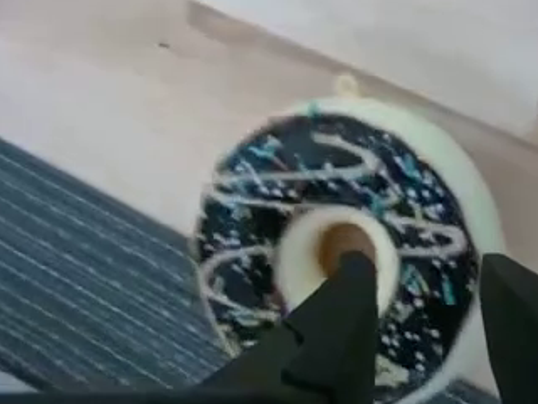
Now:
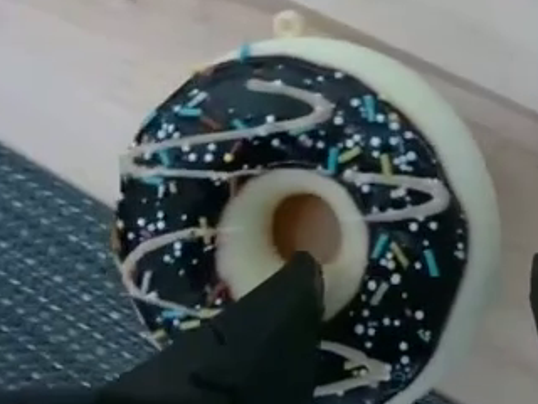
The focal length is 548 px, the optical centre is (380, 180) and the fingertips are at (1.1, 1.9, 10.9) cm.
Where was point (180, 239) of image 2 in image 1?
[248, 254]
